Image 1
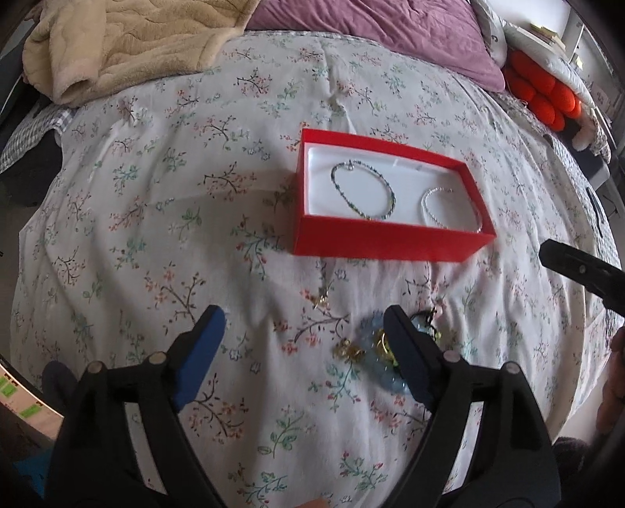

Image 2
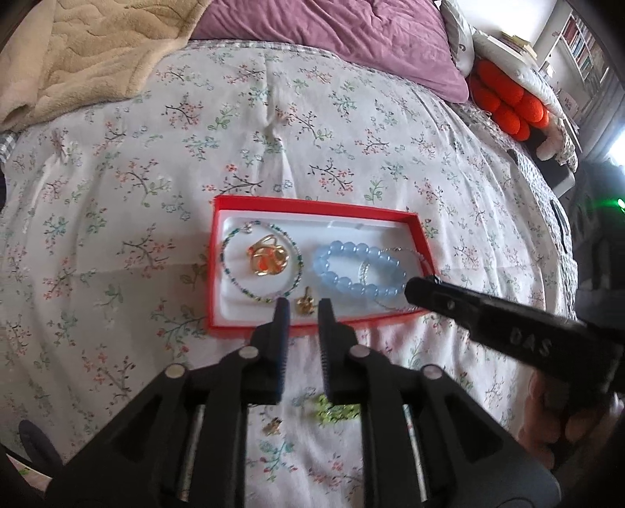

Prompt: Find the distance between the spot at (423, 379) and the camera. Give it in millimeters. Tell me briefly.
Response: About 60 mm from the camera.

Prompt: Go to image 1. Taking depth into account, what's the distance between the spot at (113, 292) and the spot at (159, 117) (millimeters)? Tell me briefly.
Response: 275 mm

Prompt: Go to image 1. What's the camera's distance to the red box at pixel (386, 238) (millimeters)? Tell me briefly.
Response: Somewhere near 172 mm.

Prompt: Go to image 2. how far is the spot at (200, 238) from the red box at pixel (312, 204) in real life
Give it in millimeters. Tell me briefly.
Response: I'd say 101 mm.

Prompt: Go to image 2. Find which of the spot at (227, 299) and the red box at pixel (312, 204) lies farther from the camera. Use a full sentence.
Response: The red box at pixel (312, 204) is the more distant one.

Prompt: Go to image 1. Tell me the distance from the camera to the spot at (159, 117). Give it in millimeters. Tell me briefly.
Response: It's roughly 287 mm from the lens.

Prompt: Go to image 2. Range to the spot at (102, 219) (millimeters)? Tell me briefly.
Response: It's roughly 180 mm from the lens.

